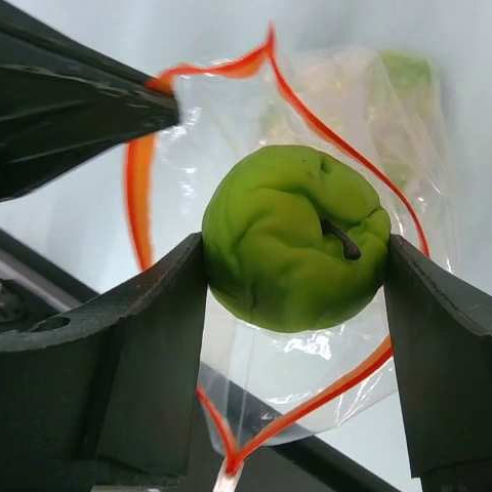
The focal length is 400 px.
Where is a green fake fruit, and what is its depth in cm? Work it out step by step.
Location: (295, 231)
Opposite edges: (296, 146), (296, 331)
Apparent size = 331 − 146 = 185 px
Real size ≈ 6.1 cm
Distance from the camera = focal length × real size / apparent size = 400 × 6.1 / 185 = 13.2 cm
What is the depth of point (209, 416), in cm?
37.6
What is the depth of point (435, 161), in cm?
31.6
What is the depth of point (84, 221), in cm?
43.3
